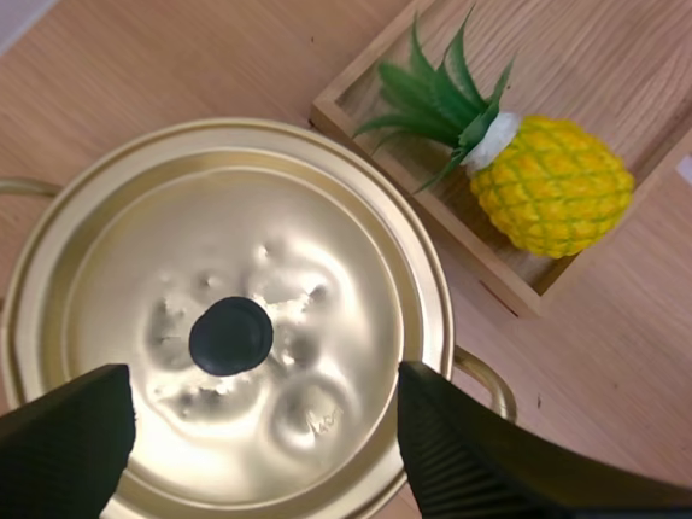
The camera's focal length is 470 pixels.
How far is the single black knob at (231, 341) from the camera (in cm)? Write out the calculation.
Actual span ~ 2.6 cm
Endpoints: (221, 299), (239, 373)
Span in the image = sqrt((239 - 221)**2 + (373 - 299)**2) = 76 px
Depth = focal length * actual span / span in the image = 470 * 2.6 / 76 = 16.1 cm
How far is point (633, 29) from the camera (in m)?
0.266
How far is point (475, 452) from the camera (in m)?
0.071
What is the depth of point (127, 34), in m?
0.259
